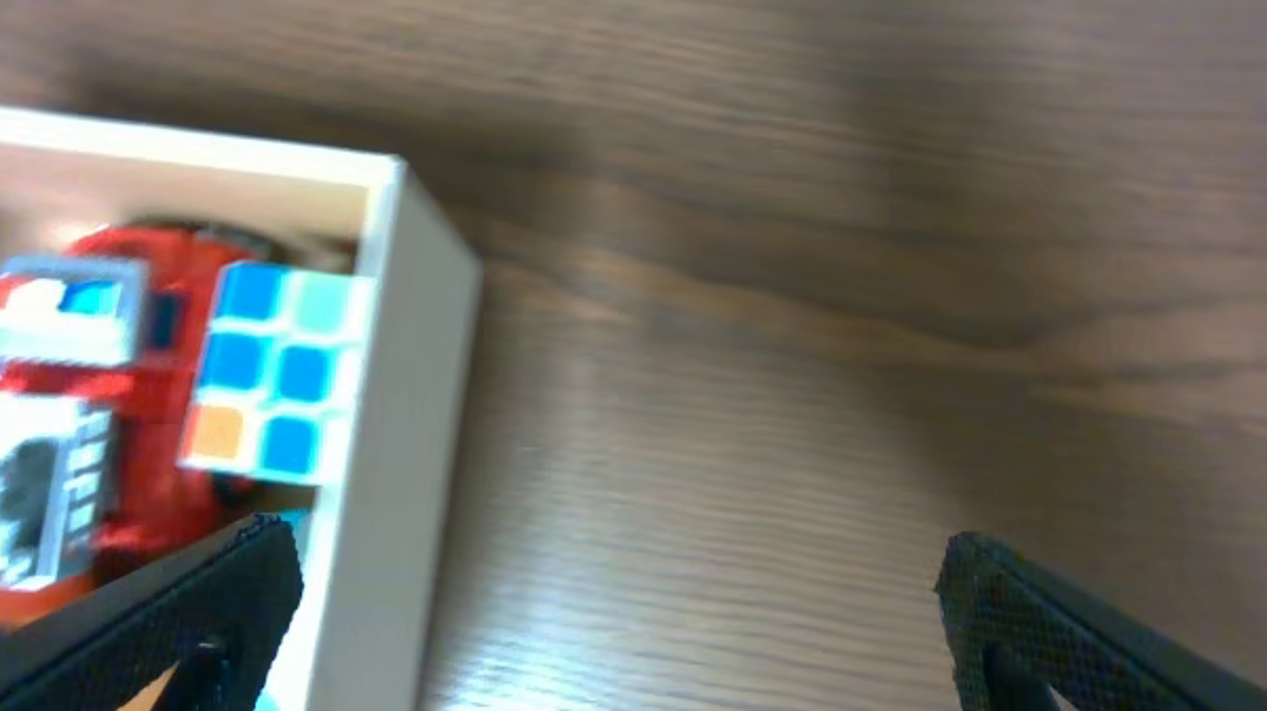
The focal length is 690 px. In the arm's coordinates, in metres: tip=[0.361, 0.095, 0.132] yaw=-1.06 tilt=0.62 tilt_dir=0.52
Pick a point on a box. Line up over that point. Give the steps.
Box: at (62, 174)
Where the gripper would land: (616, 510)
Error right in the image ≈ -0.148 m
Error up in the image ≈ 0.090 m
Image right, in the arm's axes = (cos(yaw), sin(yaw)) = (cos(-1.06), sin(-1.06)) = (0.489, -0.872)
Image up, in the arm's axes = (-sin(yaw), cos(yaw)) = (0.872, 0.489)
Move = error right × image right + error up × image up = -0.148 × (0.489, -0.872) + 0.090 × (0.872, 0.489) = (0.006, 0.173) m
New position = tip + move = (0.361, 0.095) + (0.006, 0.173) = (0.367, 0.268) m
Length of the move = √(0.006² + 0.173²) = 0.173 m
Lined up to begin with (within 0.02 m)? 0.173 ≥ 0.02, so no
